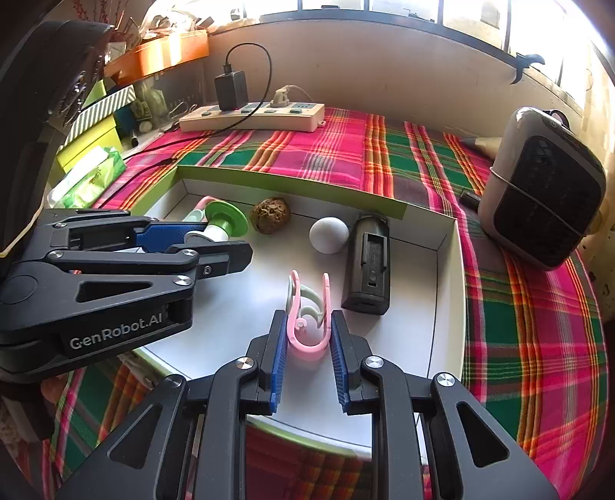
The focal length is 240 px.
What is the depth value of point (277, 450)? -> That's 8.9 centimetres.
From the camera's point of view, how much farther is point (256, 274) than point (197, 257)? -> 5.8 centimetres behind.
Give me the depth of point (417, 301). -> Roughly 13.7 centimetres from the viewpoint.
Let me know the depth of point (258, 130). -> Depth: 30.8 centimetres.
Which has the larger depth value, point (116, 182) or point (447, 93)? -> That's point (447, 93).
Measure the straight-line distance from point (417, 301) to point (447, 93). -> The distance is about 41.6 centimetres.
